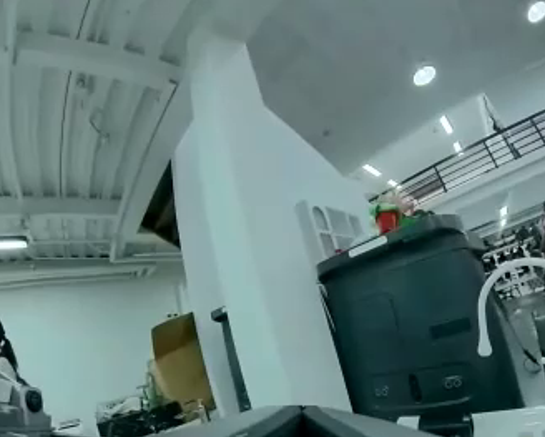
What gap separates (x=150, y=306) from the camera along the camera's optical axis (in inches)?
150.44

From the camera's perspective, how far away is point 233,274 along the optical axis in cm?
79.5

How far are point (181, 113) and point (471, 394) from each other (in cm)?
229.3

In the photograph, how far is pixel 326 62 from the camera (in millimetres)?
4138

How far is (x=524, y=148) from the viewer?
383.3 cm

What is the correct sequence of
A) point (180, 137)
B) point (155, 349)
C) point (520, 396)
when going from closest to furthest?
point (520, 396), point (155, 349), point (180, 137)

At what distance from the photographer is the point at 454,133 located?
16.276 feet

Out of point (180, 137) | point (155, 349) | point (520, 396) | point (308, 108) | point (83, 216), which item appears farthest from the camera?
point (308, 108)

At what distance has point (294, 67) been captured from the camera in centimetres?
418.3

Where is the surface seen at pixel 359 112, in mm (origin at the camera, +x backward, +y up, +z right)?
(-5021, 2254, 1718)

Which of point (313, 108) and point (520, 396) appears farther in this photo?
point (313, 108)

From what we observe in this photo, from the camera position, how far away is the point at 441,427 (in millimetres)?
342

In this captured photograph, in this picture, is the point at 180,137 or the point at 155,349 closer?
the point at 155,349

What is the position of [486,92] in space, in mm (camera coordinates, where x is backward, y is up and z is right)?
(-4386, 3121, 4509)

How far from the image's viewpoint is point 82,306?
10.935ft

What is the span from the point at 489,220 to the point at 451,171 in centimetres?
142.6

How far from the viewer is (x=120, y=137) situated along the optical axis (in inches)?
86.65

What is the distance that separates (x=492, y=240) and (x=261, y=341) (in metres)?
5.37

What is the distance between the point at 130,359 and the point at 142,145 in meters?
3.03

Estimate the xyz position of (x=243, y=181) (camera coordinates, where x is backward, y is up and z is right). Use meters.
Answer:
(-0.865, 0.123, -0.097)

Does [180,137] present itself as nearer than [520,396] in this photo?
No

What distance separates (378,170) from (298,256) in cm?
594.4

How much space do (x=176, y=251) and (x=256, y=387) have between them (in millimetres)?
3739
